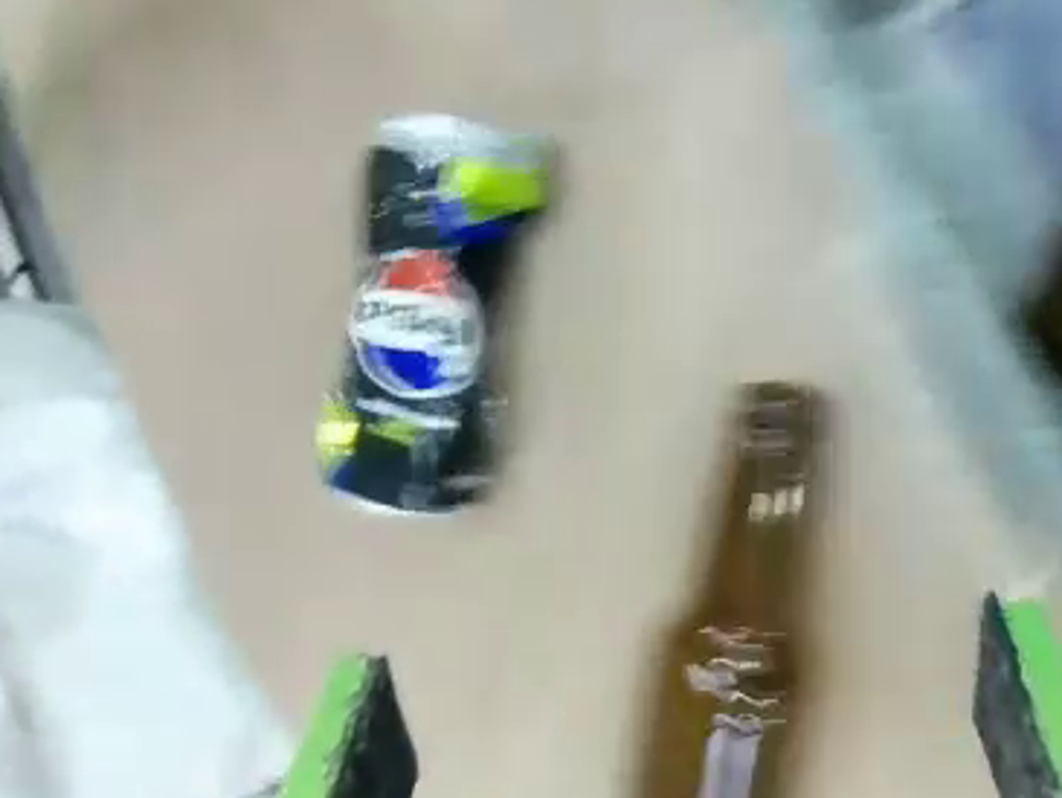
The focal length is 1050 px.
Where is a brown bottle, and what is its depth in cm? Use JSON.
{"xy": [721, 686], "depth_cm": 30.7}
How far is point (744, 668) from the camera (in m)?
0.306
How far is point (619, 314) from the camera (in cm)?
35.4
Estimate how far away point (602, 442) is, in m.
0.363
